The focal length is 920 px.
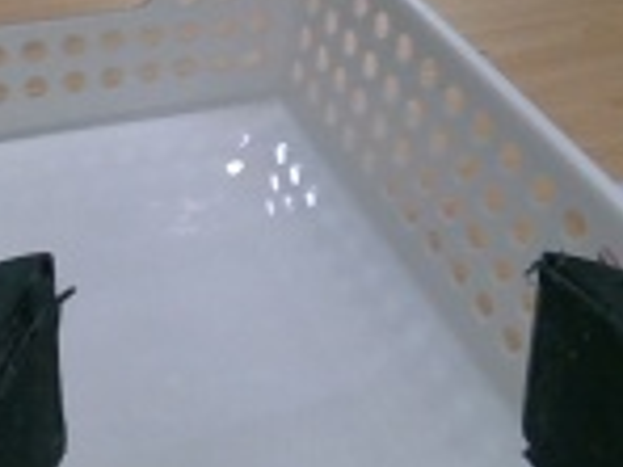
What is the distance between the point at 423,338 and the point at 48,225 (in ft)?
0.443

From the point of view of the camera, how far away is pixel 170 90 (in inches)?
14.38

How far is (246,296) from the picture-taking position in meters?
0.306

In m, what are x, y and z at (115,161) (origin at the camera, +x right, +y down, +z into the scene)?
(-0.076, -0.027, 0.346)

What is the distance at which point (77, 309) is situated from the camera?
290 mm

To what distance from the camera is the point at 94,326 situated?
11.26 inches

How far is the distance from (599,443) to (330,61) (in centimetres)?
27.5

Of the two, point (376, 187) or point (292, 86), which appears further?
point (292, 86)

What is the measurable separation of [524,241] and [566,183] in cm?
2.5

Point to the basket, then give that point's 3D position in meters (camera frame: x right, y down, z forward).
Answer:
(6, 35), at (-0.109, -0.071, 0.319)

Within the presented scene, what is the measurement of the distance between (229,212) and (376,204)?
53 millimetres

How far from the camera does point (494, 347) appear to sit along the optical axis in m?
0.290

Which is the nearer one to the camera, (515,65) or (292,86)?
(292,86)

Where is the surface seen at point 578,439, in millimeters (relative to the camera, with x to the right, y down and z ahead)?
(26, 21, 94)

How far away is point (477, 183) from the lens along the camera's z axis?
287mm

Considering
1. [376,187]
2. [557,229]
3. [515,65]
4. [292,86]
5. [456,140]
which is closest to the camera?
[557,229]

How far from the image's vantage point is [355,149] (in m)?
0.344

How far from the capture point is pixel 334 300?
31.2cm
